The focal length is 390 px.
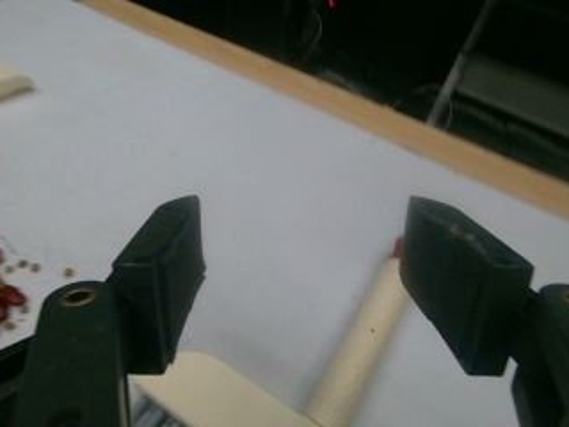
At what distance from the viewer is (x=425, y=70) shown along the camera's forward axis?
157.8cm

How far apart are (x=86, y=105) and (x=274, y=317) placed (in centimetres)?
26.8

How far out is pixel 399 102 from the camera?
1.720m

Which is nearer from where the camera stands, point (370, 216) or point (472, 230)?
point (472, 230)

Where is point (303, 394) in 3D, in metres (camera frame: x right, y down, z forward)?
(0.009, 0.093, 0.198)

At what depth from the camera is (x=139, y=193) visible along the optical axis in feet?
0.916

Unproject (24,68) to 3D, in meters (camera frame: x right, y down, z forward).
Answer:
(-0.263, -0.146, 0.377)

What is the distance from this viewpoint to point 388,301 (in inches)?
9.71

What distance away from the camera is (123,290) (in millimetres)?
72

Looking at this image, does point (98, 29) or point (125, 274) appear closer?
point (125, 274)

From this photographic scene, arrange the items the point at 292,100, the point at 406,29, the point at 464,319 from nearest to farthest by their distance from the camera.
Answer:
the point at 464,319
the point at 292,100
the point at 406,29

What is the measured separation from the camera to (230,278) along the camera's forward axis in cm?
24.0

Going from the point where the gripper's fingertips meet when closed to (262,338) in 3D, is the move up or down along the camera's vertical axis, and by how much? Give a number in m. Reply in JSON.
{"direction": "down", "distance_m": 0.062}

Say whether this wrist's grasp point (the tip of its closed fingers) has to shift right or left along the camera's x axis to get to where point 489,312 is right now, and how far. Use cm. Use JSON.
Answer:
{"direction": "right", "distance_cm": 3.4}

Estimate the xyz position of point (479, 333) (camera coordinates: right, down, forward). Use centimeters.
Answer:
(3.8, 2.4, 7.7)

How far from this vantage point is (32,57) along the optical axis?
39.5 cm

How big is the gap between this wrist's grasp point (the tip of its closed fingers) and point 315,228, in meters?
0.170

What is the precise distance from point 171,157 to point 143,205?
0.059m

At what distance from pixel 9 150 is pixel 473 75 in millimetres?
1557

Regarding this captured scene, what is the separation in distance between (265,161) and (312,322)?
0.152 metres

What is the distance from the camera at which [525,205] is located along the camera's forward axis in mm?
339

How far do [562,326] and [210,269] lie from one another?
202 millimetres

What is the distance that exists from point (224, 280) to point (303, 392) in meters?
0.080

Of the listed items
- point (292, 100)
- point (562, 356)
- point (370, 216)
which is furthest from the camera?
point (292, 100)

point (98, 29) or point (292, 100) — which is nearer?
point (292, 100)

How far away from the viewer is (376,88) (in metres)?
1.781

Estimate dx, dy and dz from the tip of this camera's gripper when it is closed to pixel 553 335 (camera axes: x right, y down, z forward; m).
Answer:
(0.038, 0.011, -0.050)
